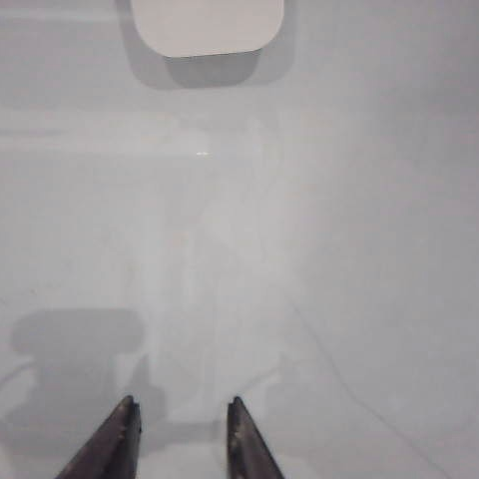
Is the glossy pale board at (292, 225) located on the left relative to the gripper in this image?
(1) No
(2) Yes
1
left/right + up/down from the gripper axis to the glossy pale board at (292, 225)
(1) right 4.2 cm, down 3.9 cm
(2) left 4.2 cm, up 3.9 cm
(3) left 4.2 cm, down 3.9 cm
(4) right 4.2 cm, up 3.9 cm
1
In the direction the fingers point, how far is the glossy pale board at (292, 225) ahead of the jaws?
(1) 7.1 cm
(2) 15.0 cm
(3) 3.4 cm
2
